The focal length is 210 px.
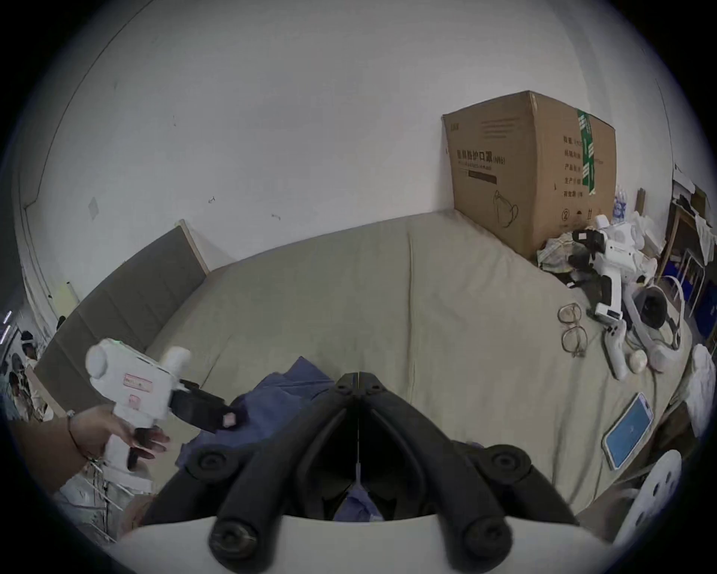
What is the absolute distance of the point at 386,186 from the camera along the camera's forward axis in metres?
0.952

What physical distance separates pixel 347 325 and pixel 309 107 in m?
0.956

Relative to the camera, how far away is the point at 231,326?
573 mm

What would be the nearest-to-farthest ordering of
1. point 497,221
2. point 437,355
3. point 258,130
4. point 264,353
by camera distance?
point 437,355 → point 264,353 → point 497,221 → point 258,130

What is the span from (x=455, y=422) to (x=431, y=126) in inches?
43.99

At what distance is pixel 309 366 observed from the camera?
387 mm

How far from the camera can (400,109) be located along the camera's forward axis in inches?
29.04

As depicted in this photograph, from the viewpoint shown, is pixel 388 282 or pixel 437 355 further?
pixel 388 282

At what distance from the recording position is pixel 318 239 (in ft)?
3.344

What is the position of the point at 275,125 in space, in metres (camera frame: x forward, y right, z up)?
(0.751, -0.388, 0.758)

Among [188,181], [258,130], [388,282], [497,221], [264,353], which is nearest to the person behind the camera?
[264,353]

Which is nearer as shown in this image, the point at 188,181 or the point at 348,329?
the point at 348,329

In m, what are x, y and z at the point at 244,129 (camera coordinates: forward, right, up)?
(0.742, -0.554, 0.762)

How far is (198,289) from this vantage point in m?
0.936

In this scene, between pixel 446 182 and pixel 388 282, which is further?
pixel 446 182

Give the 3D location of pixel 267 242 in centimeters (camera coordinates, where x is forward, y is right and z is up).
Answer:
(108.8, -50.3, 24.9)

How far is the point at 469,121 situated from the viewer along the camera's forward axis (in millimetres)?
578

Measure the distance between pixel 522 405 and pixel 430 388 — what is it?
0.156 metres

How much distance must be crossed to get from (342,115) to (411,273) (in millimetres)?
791

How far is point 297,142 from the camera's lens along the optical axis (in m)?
0.812

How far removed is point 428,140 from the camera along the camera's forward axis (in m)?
0.822

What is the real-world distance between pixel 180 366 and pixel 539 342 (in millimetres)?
581

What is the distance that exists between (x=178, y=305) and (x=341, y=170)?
1069mm
